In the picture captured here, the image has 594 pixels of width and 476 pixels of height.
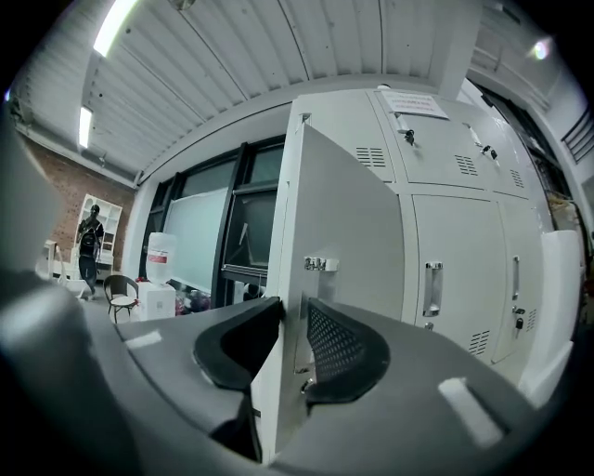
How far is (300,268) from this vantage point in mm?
109

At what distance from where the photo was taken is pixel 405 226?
248 millimetres

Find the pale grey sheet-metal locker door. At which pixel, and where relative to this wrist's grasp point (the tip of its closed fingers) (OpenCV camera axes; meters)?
(345, 209), offset (0.057, -0.078, 0.031)

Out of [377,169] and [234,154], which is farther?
[234,154]

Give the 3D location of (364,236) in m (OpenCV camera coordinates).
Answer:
(0.075, 0.002, 0.148)

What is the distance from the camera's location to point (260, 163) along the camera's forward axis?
163.4 centimetres

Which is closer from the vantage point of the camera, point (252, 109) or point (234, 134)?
point (252, 109)

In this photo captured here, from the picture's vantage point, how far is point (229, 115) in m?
1.308

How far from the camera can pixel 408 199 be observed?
255 mm

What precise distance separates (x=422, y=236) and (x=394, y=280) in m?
0.131

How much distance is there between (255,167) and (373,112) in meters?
1.594

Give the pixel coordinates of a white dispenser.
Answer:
(157, 300)

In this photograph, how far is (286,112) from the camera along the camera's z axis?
115.0 cm

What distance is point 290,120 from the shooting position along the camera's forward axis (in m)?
0.414

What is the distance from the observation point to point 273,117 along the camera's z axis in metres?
1.219

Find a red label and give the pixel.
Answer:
(157, 258)

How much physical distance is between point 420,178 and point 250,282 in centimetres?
123.9

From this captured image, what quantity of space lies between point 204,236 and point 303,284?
5.934ft

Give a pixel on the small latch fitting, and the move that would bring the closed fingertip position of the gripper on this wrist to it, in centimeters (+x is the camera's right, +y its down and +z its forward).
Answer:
(317,264), offset (2.5, -2.8, 1.0)

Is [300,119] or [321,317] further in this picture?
[300,119]

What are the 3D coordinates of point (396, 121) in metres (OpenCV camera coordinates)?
(0.296, -0.336, 0.296)
